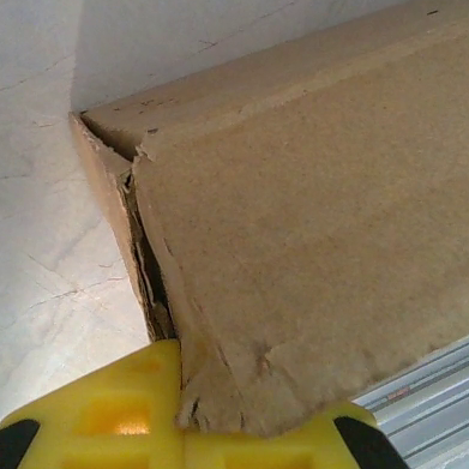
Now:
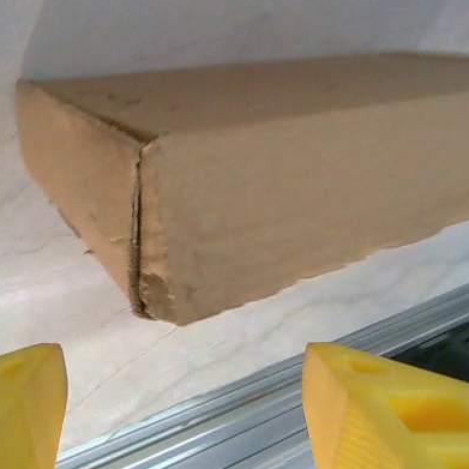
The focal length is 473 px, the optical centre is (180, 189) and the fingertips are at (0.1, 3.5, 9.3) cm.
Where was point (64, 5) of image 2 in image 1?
[110, 4]
